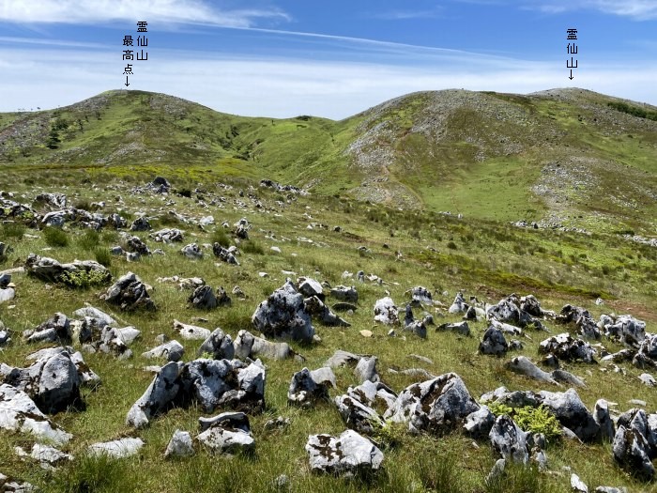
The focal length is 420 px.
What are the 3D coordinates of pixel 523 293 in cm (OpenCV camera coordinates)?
(1455, 351, 3145)

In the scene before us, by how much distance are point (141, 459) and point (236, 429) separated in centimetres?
133

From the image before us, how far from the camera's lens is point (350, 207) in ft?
193

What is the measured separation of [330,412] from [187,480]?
9.95 feet

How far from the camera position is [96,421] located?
21.5ft

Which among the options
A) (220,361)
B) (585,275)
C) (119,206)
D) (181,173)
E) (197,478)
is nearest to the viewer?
(197,478)

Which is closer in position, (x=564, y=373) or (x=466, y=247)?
(x=564, y=373)

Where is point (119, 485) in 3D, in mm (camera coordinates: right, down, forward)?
(-2457, 2815, 4953)

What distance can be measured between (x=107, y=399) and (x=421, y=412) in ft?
18.1

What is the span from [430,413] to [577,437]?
3441 millimetres

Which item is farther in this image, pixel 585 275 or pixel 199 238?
pixel 585 275

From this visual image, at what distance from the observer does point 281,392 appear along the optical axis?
8.46m

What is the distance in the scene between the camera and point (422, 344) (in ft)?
46.3

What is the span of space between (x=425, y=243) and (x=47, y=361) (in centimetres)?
4070

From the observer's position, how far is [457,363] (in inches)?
505

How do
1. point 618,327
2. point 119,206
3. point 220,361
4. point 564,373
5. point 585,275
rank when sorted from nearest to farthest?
point 220,361
point 564,373
point 618,327
point 119,206
point 585,275

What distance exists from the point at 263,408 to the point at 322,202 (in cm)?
5323

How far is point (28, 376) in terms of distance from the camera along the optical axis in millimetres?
6773

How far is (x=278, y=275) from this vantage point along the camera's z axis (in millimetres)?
19516

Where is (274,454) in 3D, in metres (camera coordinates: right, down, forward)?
(-0.79, 3.04, 6.14)

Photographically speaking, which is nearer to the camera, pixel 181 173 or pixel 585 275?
pixel 585 275

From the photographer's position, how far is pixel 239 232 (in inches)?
1080

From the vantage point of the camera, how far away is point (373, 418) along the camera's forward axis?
7.38 meters
